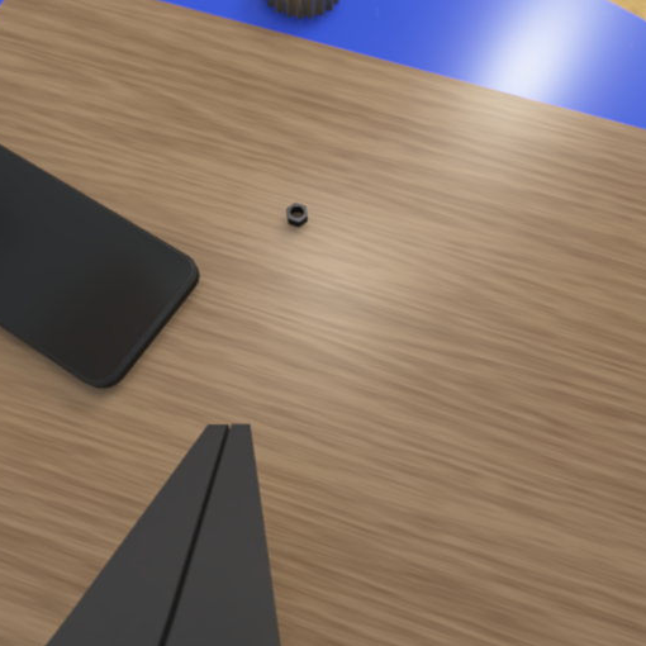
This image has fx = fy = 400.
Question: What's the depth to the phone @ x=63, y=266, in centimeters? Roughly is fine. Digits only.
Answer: 17

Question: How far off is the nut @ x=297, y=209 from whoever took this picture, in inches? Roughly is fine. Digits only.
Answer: 8

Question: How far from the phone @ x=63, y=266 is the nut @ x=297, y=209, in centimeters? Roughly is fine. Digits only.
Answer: 11

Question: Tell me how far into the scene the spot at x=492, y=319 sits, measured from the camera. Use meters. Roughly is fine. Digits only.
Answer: 0.18

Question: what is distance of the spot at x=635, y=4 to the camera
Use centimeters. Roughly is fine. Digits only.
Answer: 155

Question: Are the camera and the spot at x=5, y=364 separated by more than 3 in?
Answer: yes

